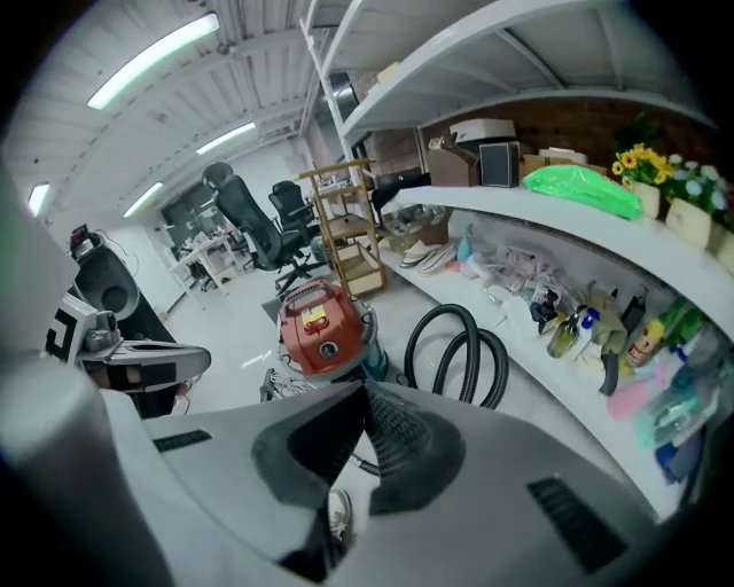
If I drew a straight line from the spot at pixel [369, 283] to the spot at pixel [369, 211], how long would it be?
A: 702 millimeters
B: 1101 millimeters
C: 285 millimeters
D: 447 millimeters
D
Is it the spot at pixel [255, 226] or the spot at pixel [369, 211] that's closer to the camera?
A: the spot at pixel [369, 211]
B: the spot at pixel [255, 226]
A
Tell me if the spot at pixel [369, 283] is beyond 480 millimeters from the camera.
A: No
B: Yes
B
From the camera's point of view, is the spot at pixel [336, 283] more than 600 millimeters away?
A: No
B: Yes
B
please estimate depth for the spot at pixel [224, 192]
A: 1794 millimeters
B: 846 millimeters
B
